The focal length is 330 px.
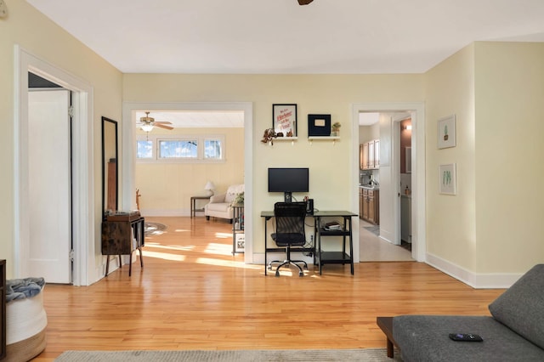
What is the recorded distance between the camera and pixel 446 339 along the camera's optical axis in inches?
67.4

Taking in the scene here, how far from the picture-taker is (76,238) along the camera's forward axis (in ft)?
12.3

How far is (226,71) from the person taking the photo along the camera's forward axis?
181 inches

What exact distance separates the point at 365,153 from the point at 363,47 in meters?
5.81

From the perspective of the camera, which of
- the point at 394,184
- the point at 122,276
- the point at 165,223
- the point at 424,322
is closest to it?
the point at 424,322

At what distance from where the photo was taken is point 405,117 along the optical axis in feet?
19.0

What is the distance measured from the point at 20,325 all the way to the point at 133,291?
1434mm

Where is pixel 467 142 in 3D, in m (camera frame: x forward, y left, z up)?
(3.73, -2.23, 0.44)

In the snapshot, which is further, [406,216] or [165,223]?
[165,223]

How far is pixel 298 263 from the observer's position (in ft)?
15.0

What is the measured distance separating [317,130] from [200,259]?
2.56m

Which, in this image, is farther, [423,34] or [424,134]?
[424,134]

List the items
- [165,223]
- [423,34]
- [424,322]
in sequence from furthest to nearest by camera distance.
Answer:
[165,223]
[423,34]
[424,322]

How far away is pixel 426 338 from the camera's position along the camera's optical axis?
68.1 inches

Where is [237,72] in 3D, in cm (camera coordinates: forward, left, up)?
(462, 49, 153)

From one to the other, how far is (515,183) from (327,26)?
2672mm

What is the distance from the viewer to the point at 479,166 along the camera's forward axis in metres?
3.63

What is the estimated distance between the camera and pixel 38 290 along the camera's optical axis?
2.28 metres

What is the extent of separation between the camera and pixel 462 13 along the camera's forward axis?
9.86ft

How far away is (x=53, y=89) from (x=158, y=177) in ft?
20.4

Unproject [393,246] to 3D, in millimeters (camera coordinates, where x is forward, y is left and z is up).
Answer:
(5711, -2110, -1148)

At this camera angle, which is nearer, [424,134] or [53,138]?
[53,138]

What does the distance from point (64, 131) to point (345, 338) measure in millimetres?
3572
